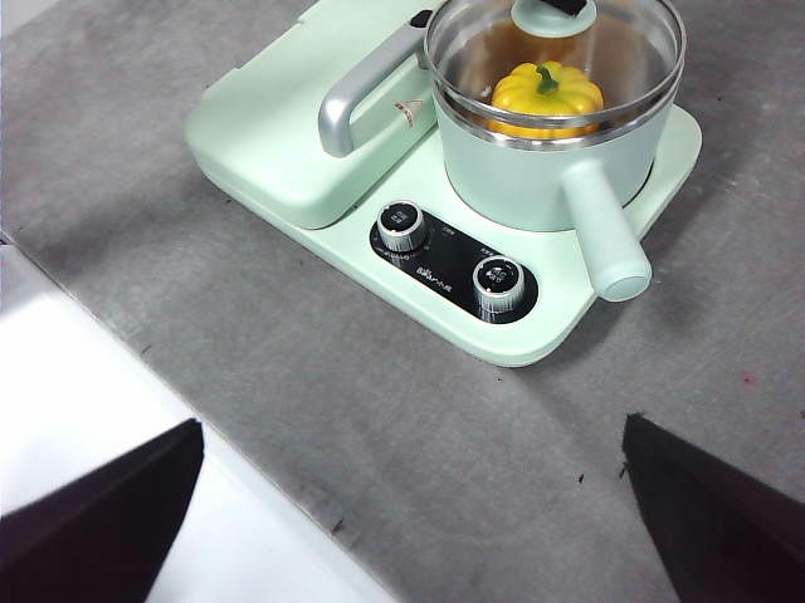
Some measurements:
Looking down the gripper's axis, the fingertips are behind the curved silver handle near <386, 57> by 347 mm.
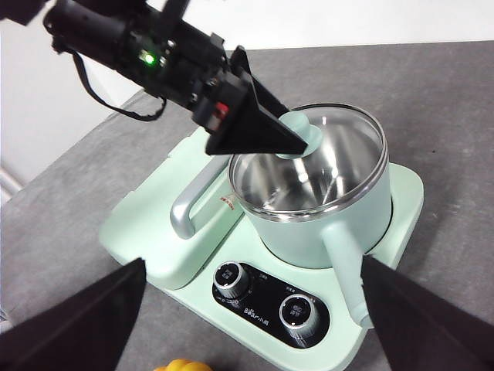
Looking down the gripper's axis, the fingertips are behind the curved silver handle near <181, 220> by 241 mm.
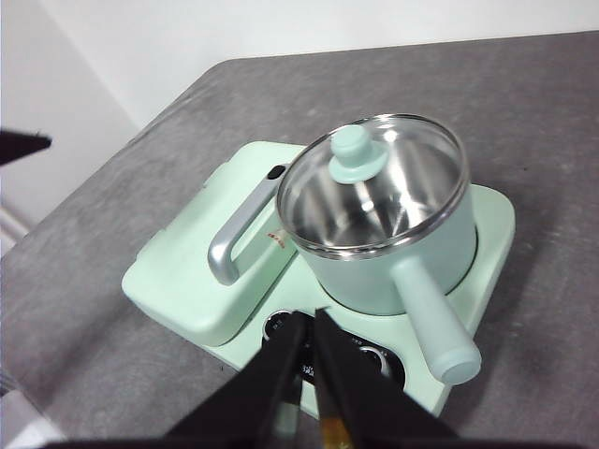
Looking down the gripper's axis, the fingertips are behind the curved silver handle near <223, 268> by 243 mm.
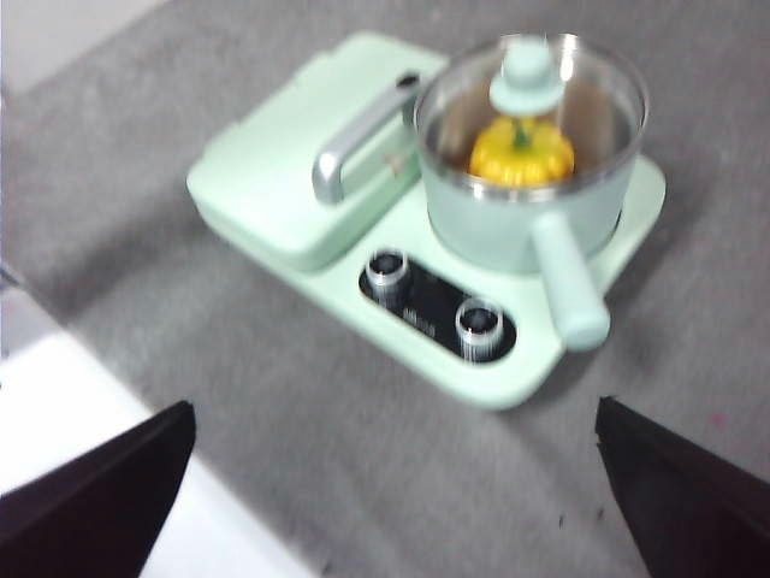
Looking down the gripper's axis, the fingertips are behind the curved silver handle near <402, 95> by 365 mm.
